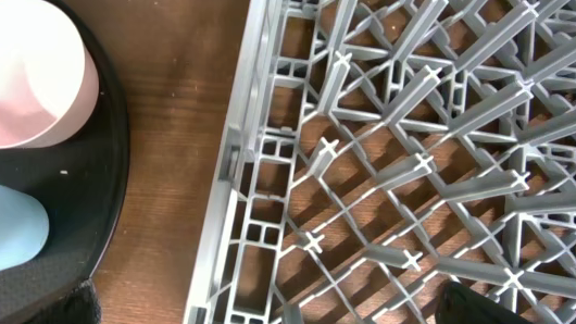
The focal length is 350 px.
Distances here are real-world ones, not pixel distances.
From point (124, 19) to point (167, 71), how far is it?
0.226 feet

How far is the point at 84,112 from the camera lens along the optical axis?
26.7 cm

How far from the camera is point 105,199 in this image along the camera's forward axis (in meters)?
0.281

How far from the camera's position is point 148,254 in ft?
0.907

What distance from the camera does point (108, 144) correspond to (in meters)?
0.290

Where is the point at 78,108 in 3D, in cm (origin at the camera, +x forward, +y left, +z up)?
(25.6, 15.9, 4.1)

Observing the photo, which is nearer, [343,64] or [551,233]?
[343,64]

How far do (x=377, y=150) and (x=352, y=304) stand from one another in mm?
125

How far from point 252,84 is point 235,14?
14.8 cm

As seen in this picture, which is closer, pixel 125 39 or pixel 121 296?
pixel 121 296

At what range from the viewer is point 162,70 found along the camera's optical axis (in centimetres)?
30.8

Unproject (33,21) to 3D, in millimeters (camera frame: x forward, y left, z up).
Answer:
(272, 207, 115)

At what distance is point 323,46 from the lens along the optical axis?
0.985 ft

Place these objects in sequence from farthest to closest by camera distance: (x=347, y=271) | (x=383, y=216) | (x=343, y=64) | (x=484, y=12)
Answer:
(x=484, y=12), (x=383, y=216), (x=347, y=271), (x=343, y=64)

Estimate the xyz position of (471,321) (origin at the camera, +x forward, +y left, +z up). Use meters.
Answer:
(0.082, -0.041, -0.036)

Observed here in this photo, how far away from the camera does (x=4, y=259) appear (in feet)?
0.744

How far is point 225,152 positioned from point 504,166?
230 millimetres

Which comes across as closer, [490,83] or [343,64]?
[343,64]

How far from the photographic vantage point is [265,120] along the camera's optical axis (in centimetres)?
28.2

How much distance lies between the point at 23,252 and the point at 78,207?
5.1 cm

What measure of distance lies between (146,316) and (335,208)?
0.173 meters

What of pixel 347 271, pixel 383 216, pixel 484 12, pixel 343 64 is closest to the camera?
pixel 343 64

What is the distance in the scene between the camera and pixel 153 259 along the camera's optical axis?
0.276 metres
